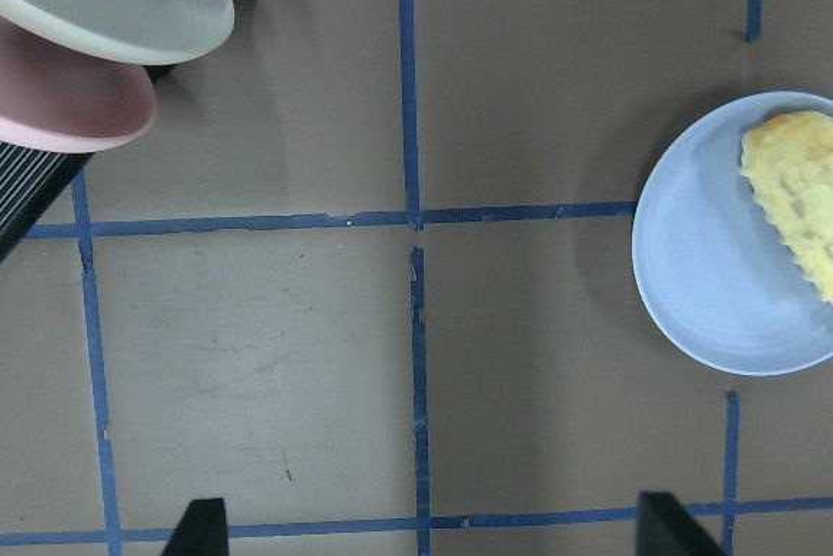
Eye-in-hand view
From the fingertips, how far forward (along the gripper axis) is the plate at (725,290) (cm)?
About 34.1 cm, forward only.

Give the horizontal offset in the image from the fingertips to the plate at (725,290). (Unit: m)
0.245 m to the right.

